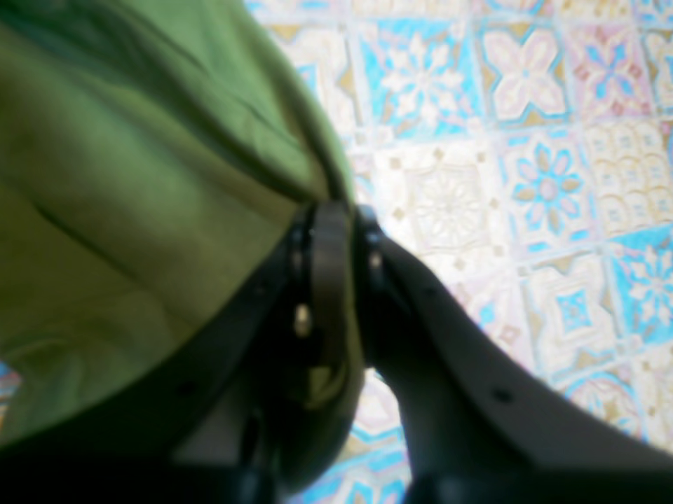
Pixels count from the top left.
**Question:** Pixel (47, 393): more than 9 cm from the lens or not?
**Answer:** Yes

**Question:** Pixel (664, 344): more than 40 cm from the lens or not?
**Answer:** No

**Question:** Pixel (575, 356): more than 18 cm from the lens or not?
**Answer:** Yes

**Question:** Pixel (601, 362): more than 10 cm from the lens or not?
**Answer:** Yes

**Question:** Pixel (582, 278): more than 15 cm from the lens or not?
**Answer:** Yes

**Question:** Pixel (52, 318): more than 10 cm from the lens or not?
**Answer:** Yes

